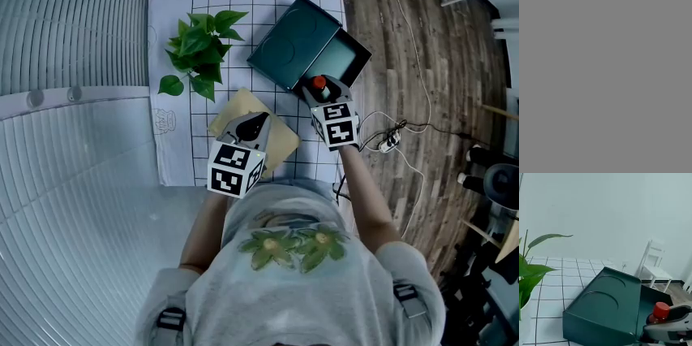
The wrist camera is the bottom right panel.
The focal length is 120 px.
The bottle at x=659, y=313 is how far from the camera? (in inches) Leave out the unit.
8.0
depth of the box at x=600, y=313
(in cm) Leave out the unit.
23.1
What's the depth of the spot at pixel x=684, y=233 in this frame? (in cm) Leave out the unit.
204.5
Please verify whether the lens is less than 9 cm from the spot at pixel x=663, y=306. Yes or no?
no
